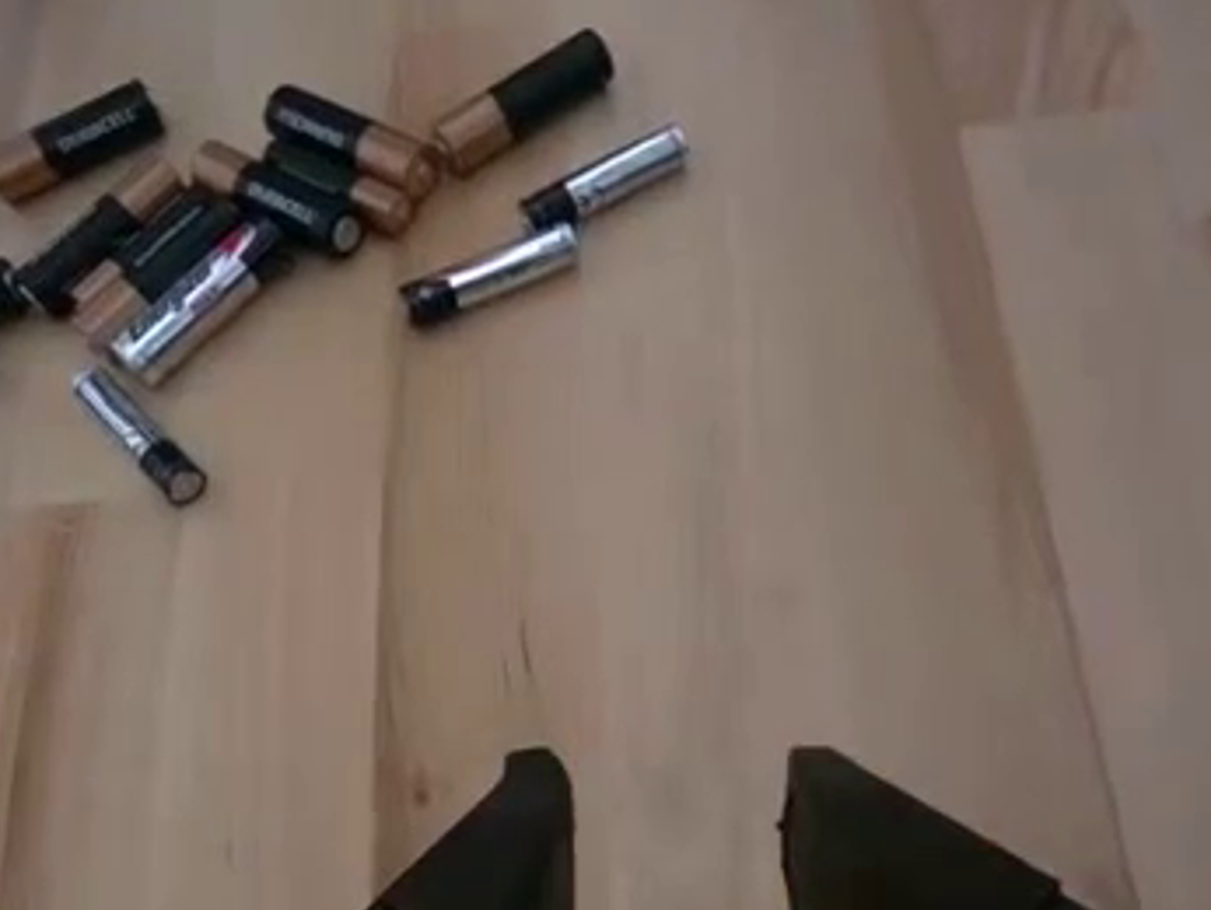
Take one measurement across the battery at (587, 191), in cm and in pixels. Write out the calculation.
Physical size ≈ 4.2 cm
Edge pixels: (526, 222), (683, 143)
Size in pixels = sqrt((683 - 526)^2 + (222 - 143)^2) = 176 px
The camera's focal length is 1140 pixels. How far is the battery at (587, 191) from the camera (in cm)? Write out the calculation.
Distance = focal length * physical size / size in pixels = 1140 * 4.2 / 176 = 27.2 cm
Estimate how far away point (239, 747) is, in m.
0.233
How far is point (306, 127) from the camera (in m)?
0.286
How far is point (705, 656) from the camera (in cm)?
22.6
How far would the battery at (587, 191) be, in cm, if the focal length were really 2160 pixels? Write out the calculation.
Distance = focal length * physical size / size in pixels = 2160 * 4.2 / 176 = 51.5 cm
